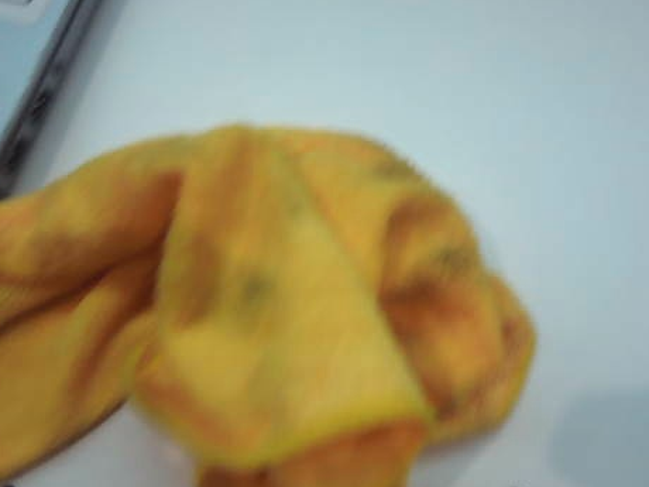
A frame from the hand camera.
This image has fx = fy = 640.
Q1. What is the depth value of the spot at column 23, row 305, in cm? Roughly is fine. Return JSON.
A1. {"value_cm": 21}

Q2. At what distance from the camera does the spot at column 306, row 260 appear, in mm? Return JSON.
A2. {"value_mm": 165}

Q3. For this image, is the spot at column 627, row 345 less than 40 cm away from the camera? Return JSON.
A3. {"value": true}

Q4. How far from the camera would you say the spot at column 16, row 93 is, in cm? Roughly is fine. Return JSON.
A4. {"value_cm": 24}

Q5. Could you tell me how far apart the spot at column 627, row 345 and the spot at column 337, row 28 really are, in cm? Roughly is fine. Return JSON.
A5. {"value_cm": 16}

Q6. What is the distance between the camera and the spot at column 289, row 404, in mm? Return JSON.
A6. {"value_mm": 146}

